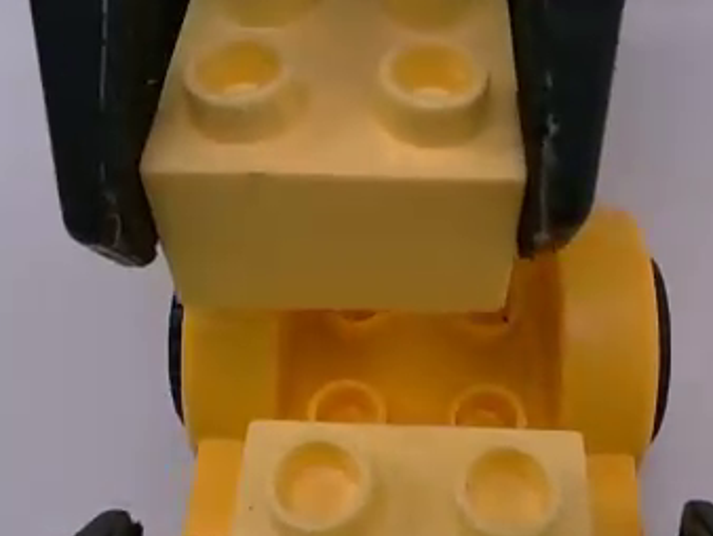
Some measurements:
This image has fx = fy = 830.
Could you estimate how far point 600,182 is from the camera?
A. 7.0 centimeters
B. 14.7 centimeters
B
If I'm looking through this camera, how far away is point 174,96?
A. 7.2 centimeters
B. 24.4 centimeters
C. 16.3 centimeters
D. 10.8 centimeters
A
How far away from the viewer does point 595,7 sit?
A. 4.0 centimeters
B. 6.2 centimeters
B
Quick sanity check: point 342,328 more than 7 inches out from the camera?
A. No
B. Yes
A
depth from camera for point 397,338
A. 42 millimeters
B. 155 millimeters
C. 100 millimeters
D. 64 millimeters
C
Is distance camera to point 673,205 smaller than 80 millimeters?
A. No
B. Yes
A
